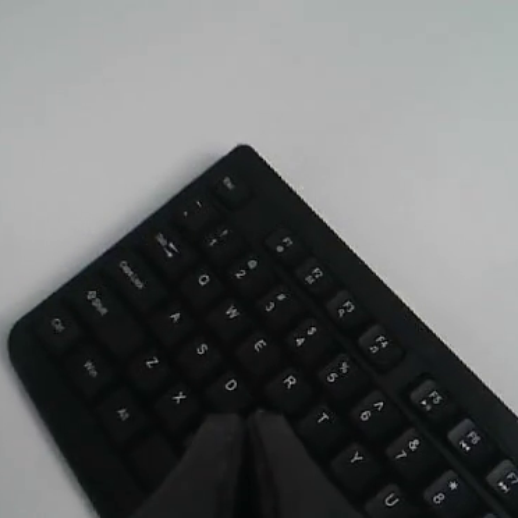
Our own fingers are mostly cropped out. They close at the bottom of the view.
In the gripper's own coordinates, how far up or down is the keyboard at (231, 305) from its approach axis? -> 2.5 centimetres down.
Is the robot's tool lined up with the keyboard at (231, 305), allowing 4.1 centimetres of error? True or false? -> True.
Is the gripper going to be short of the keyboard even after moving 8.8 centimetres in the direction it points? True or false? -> True.
